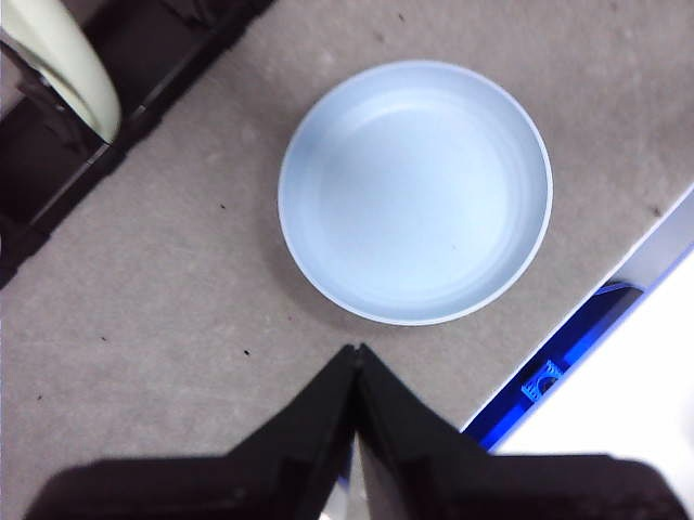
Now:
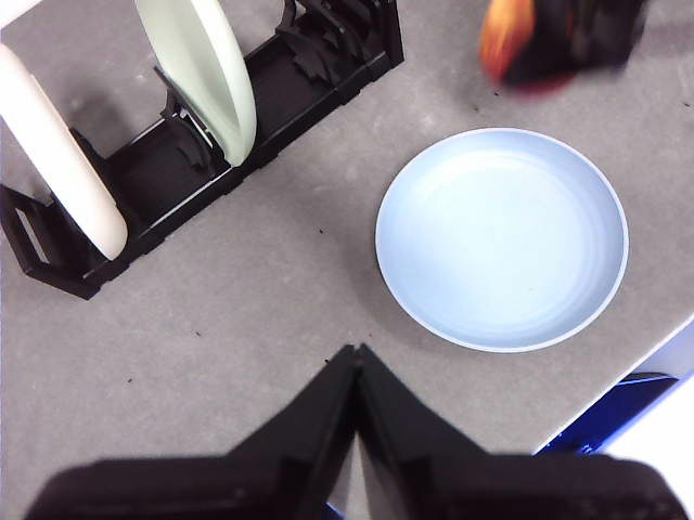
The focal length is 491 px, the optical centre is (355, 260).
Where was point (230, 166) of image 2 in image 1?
[104, 142]
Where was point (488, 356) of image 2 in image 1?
[415, 326]
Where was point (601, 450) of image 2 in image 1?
[538, 405]
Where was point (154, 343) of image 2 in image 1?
[58, 355]
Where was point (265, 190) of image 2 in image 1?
[153, 164]
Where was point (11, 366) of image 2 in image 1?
out of view
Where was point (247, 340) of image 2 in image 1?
[158, 340]
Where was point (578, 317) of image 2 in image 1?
[504, 276]
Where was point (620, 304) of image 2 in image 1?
[549, 253]
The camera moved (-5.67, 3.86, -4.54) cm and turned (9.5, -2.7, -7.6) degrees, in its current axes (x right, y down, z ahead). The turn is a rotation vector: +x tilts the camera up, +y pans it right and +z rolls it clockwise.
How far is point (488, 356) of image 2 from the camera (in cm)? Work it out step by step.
Same point in image 1: (415, 326)
Lens distortion: small
Corrected for the turn = (415, 326) rotated by (-9.5, 2.7, 7.6) degrees = (426, 422)
Parallax in y = 422 - 356 = 66 px
Pixels from centre = 422 - 260 = 162 px
Depth = (focal length * move down - pixels from centre * move ahead) / parallax = (491 * 3.86 - 162 * (-4.54)) / 66 = (1895.26 - (-735.48)) / 66 = 2630.74 / 66 = 39.9 cm
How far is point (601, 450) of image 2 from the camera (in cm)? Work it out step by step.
Same point in image 1: (538, 405)
Lens distortion: small
Corrected for the turn = (538, 405) rotated by (-9.5, 2.7, 7.6) degrees = (551, 530)
Parallax in y = 530 - 450 = 80 px
Pixels from centre = 530 - 260 = 270 px
Depth = (focal length * move down - pixels from centre * move ahead) / parallax = (491 * 3.86 - 270 * (-4.54)) / 80 = (1895.26 - (-1225.8)) / 80 = 3121.06 / 80 = 39.0 cm
